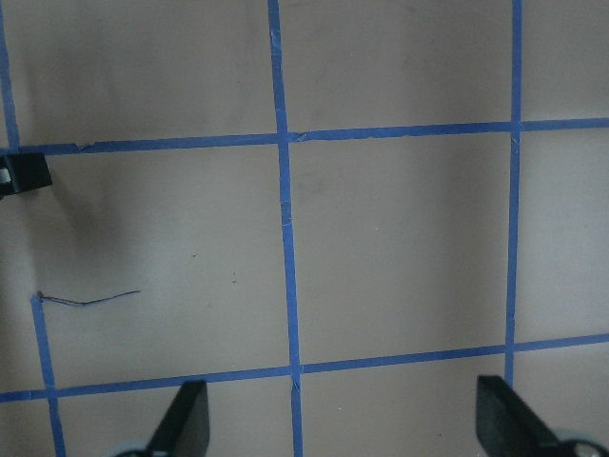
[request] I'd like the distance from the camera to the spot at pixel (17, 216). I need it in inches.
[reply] 16.3 in.
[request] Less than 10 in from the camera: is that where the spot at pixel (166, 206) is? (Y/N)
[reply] N.
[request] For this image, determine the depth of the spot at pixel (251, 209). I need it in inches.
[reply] 17.2 in.
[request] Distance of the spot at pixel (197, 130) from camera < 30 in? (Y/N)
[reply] Y.
